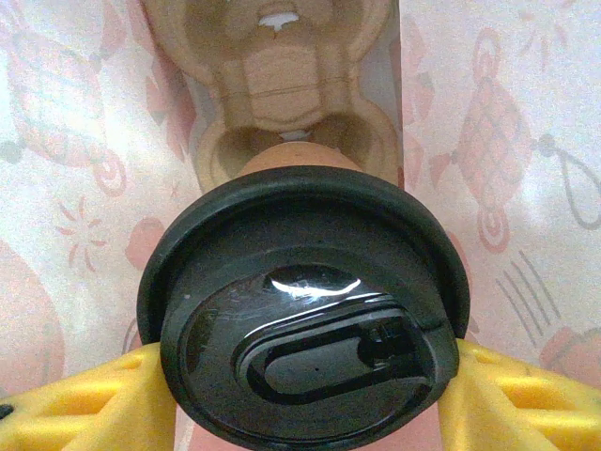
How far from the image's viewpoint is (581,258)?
0.08 metres

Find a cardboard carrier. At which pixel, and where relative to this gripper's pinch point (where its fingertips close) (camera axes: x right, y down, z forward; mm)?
[283, 85], offset (-10, -104, 86)

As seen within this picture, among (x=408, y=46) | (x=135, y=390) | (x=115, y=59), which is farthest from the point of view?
(x=408, y=46)

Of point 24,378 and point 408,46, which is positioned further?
point 408,46

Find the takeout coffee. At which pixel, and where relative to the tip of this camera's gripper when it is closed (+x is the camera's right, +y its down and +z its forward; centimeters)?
[305,320], offset (0.0, -1.5, -1.6)

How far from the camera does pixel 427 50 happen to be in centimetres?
14.4

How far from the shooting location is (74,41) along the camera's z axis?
0.11 m

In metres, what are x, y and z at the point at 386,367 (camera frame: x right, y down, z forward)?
(0.019, 0.032, 0.081)

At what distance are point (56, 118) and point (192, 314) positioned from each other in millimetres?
73

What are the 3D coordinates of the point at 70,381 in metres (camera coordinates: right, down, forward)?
(-0.046, 0.031, 0.073)

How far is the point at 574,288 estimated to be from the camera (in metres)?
0.09

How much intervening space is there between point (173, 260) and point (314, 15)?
17.3cm

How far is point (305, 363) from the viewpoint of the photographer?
3.18 inches

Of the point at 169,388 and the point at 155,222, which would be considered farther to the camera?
the point at 155,222

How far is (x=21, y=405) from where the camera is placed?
0.213ft

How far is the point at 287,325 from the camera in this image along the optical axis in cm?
7.8

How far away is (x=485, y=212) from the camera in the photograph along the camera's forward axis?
120 mm

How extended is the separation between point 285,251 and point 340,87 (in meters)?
0.14

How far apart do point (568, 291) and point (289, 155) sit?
0.09 m
